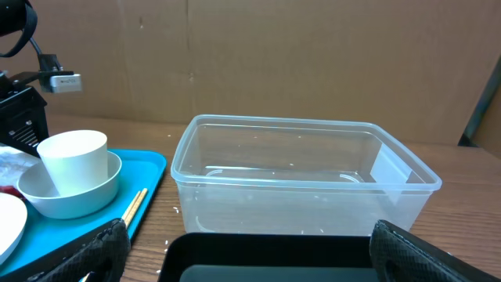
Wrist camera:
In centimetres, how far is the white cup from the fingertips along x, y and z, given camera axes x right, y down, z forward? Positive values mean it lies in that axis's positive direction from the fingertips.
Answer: (-23.9, -1.9, 24.8)
